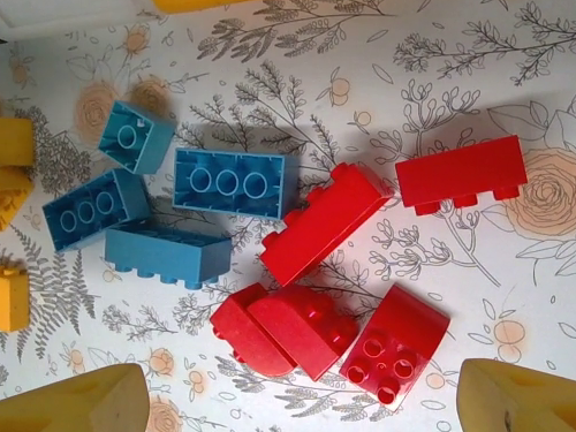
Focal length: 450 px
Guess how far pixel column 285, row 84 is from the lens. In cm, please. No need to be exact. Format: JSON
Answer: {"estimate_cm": 24}
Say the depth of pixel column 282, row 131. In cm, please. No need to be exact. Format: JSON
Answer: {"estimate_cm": 24}
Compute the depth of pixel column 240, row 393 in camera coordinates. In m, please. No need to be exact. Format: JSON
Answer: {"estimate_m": 0.26}
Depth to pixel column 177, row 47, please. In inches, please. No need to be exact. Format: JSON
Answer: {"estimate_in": 10}
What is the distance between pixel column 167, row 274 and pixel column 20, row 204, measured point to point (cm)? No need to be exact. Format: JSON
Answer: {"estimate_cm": 16}
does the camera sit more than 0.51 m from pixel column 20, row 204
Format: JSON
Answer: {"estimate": false}
